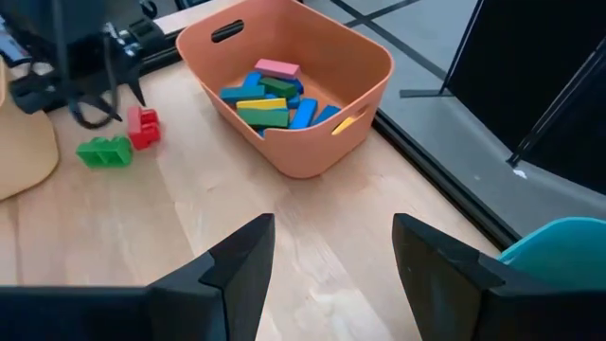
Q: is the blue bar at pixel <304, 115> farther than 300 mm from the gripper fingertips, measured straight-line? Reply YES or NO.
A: YES
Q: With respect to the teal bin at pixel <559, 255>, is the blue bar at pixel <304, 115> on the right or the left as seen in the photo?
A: Left
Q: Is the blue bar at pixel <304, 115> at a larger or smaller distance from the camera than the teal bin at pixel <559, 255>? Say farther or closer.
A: Farther
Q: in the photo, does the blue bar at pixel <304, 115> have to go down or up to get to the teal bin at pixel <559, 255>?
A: Down
